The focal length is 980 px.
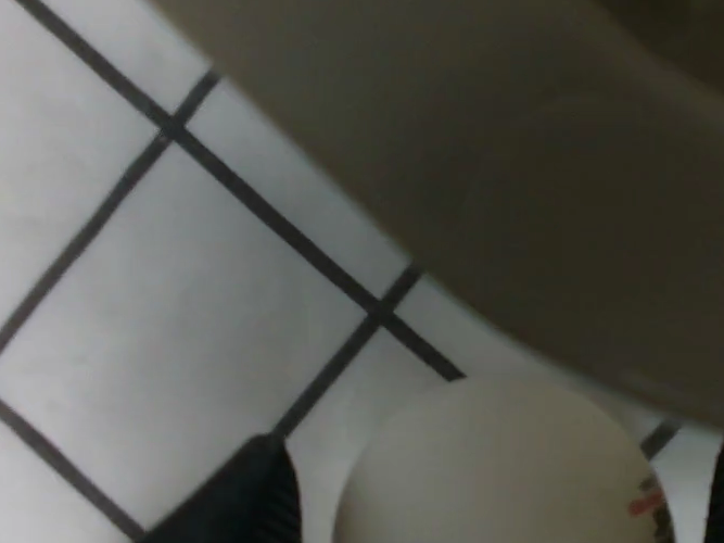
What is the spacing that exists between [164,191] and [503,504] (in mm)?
83

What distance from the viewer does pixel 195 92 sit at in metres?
0.154

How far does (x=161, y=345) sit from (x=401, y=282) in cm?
3.9

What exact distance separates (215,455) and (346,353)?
0.085 feet

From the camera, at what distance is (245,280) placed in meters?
0.153

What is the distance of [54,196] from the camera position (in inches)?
6.29

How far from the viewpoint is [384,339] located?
14.7cm

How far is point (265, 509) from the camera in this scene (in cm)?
10.4

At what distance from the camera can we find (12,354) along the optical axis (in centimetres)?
16.2

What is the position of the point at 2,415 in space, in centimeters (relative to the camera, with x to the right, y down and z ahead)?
(-5.6, 2.2, 16.2)

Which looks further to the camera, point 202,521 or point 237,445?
point 237,445

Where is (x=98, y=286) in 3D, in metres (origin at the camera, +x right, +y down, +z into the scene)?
(-0.040, 0.002, 0.158)

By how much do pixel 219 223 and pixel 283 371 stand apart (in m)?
0.025

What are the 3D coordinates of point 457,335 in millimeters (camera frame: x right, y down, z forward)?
(14, 9, 145)

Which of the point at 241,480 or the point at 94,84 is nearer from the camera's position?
the point at 241,480

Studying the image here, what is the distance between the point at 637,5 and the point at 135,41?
0.077 meters

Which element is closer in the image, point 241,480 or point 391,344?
point 241,480

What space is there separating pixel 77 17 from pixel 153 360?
0.054 m

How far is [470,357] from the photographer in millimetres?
144

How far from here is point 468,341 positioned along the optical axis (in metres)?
0.144

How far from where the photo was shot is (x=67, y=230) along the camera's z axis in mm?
159
